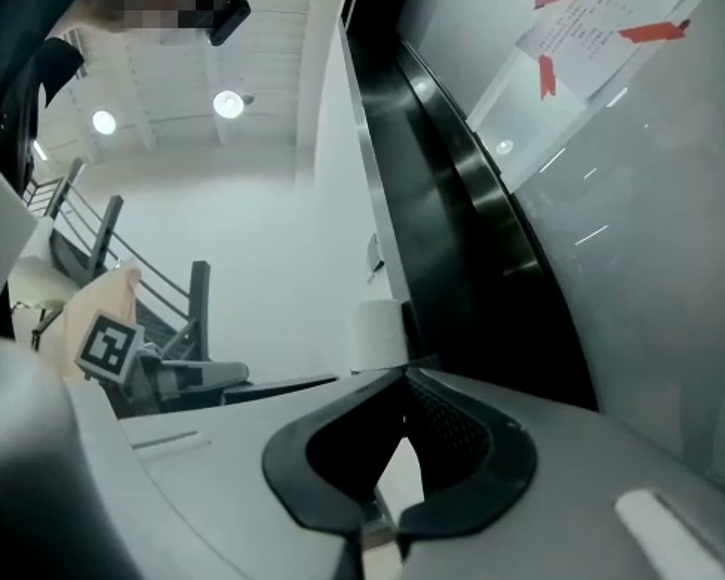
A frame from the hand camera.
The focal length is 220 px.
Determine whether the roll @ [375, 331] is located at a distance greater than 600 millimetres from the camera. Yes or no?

No

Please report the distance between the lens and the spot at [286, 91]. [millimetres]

It's about 3419 millimetres away.

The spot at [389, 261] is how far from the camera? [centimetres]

I'd estimate 42 centimetres.

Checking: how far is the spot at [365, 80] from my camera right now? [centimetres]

Depth: 55 centimetres.

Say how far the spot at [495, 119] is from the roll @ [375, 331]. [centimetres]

Somewhere around 49 centimetres.

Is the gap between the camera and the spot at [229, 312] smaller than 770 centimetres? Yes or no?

Yes

